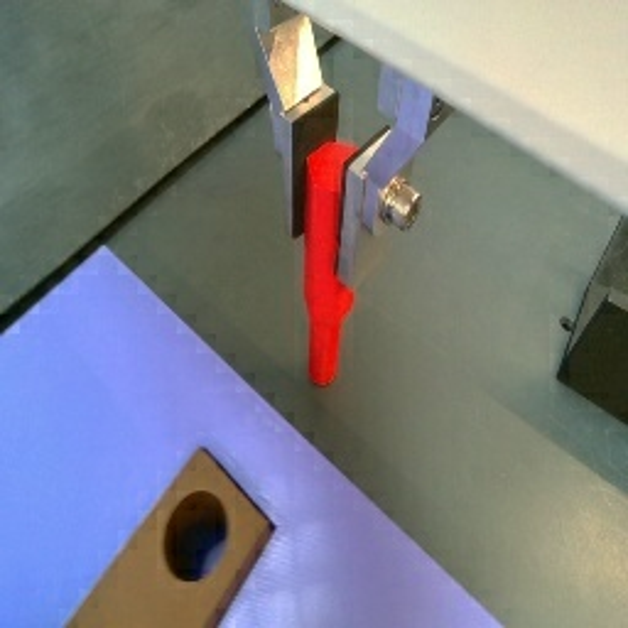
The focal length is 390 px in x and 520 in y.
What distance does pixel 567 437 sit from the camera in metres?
0.186

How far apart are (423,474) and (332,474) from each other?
72 millimetres

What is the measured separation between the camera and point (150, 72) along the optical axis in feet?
0.934

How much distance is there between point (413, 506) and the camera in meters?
0.174

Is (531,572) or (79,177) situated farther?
(79,177)

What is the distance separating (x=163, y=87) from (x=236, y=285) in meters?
0.141

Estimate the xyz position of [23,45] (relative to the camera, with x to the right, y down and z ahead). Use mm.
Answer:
(-179, -129, 241)

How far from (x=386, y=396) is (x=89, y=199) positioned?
0.218 m

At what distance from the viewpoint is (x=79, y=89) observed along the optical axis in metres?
0.258

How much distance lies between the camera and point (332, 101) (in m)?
0.139

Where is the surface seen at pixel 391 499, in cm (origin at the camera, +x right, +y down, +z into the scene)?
(3.9, 6.3, 17.6)

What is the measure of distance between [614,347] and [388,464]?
0.109 meters

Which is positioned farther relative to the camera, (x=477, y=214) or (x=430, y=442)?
(x=477, y=214)

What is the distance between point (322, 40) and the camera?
1.261 ft

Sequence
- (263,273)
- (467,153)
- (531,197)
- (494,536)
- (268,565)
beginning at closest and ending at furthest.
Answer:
(268,565)
(494,536)
(263,273)
(531,197)
(467,153)

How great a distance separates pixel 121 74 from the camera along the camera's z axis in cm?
27.3

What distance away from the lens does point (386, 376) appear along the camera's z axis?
207 mm

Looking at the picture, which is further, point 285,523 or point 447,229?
point 447,229

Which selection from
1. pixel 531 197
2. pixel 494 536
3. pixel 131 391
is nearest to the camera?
pixel 131 391

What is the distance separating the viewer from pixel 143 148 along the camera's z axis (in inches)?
11.02

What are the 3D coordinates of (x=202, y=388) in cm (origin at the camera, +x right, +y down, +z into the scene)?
(-4.0, 2.1, 14.6)

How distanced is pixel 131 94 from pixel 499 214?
0.269m
